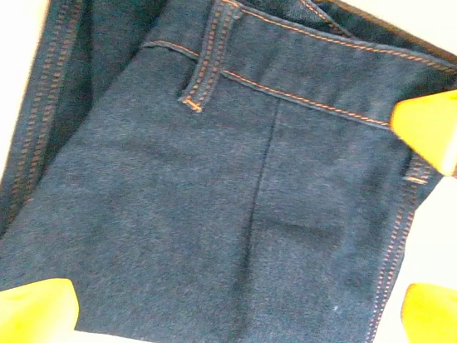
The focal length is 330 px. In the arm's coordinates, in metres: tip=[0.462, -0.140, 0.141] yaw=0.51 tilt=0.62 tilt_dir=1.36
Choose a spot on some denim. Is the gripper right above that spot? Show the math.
Denim: at (225, 192)
Spot straight below the gripper: (168, 242)
Offset right in the image: about 0.030 m
Offset up in the image: about 0.025 m
Image right, in the arm's axes = (cos(yaw), sin(yaw)) = (cos(0.51), sin(0.51)) = (0.873, 0.488)
Image up, in the arm's axes = (-sin(yaw), cos(yaw)) = (-0.488, 0.873)
Move = offset right * image right + offset up * image up = 0.030 * (0.873, 0.488) + 0.025 * (-0.488, 0.873) = (0.014, 0.036) m
Target = tip + move = (0.462, -0.140) + (0.014, 0.036) = (0.476, -0.104) m
Distance to move = sqrt(0.014^2 + 0.036^2) = 0.039 m
Lined up (within 0.02 m)? 0.039 >= 0.02, so no
